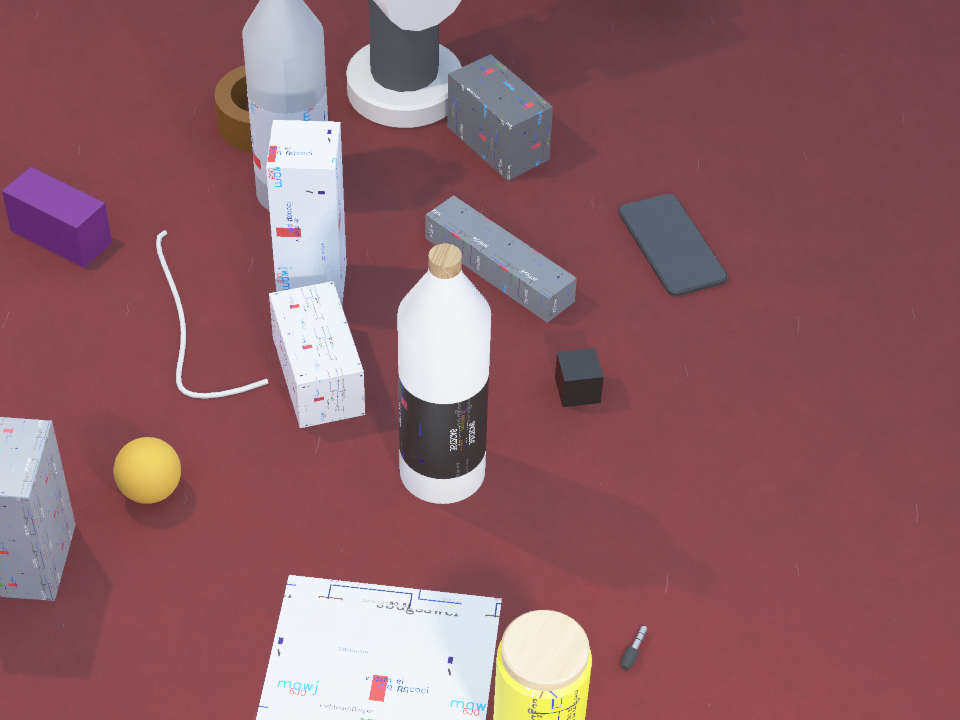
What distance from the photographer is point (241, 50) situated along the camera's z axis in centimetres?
238.7

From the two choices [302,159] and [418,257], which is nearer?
[302,159]

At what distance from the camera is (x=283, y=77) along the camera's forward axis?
2.032m

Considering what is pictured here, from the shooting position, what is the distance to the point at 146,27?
2413 millimetres

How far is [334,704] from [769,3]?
119.2 cm

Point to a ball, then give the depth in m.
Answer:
[147,470], 1.853 m

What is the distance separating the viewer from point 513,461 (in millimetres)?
1947

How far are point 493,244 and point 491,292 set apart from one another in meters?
0.054

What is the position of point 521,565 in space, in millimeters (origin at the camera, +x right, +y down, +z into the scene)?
(41, 203, 1859)

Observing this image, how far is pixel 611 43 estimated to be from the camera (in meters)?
2.413

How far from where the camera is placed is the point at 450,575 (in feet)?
6.066

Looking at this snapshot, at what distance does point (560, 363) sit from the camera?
1.984 meters

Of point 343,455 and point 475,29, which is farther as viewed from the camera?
point 475,29

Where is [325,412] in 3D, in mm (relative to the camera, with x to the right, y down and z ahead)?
(-161, 55, 1963)

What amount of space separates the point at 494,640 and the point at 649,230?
58.8 cm

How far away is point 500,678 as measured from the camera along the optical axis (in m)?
1.625

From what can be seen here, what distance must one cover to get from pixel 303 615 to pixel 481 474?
23.8 cm

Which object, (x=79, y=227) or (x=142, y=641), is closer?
(x=142, y=641)
